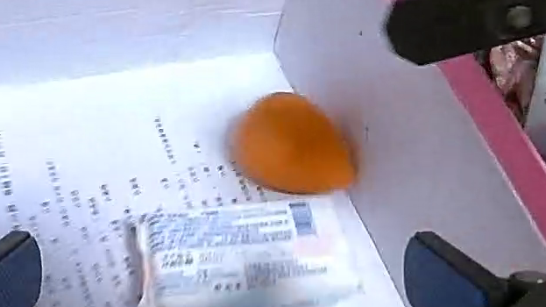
**If paint floods the photo upward from the bottom, does the wrapped tissue pack stay clear of it longer than the orange sponge?**
No

**If this image loads line by line from the bottom up, which of the wrapped tissue pack or the orange sponge appears on screen first?**
The wrapped tissue pack

